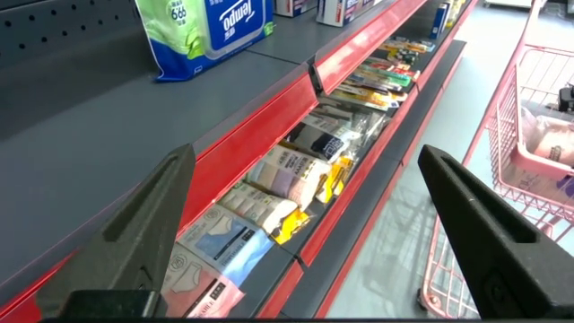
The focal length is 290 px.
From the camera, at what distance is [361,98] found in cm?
101.4

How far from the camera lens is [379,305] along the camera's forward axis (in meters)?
1.040

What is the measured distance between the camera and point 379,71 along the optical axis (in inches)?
45.94

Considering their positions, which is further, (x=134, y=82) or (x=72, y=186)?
(x=134, y=82)

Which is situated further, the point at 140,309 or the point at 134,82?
the point at 134,82

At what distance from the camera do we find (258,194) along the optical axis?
70.9 centimetres

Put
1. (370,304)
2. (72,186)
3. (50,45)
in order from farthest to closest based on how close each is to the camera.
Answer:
(370,304), (50,45), (72,186)

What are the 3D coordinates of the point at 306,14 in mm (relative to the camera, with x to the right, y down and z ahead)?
(30, -238, 462)

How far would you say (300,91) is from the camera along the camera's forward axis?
0.322 meters

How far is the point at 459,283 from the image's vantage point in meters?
1.059

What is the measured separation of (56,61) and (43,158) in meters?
0.225

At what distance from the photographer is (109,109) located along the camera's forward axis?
11.47 inches

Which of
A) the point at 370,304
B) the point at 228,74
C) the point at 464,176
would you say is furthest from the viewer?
the point at 370,304

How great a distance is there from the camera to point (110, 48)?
41.4 centimetres

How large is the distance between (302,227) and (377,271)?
1.953ft

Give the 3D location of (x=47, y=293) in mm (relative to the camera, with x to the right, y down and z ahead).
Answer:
(-53, 28, 65)

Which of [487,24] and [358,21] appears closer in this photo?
[358,21]

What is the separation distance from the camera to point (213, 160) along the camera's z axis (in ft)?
0.787

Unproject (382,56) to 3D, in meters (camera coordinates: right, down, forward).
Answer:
(0.411, -0.478, 1.275)

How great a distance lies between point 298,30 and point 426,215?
1.153 m

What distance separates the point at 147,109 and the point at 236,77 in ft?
0.311

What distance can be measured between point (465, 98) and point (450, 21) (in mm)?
667

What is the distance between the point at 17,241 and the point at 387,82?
1.128 m
